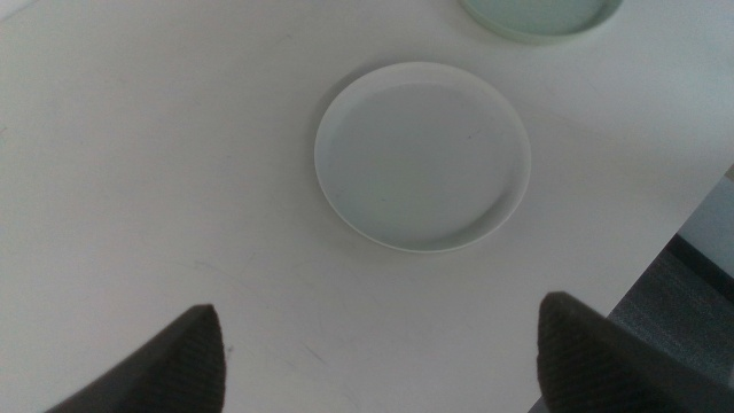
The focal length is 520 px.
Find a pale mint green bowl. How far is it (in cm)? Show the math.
Pixel: (536, 22)
Edges: (477, 21), (604, 21)
Size in pixels = 604 - 477 = 127 px
True size ≈ 13.3 cm
Depth = focal length × true size / size in pixels = 520 × 13.3 / 127 = 54.5 cm
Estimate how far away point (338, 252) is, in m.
0.439
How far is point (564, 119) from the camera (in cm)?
50.2
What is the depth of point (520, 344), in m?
0.408
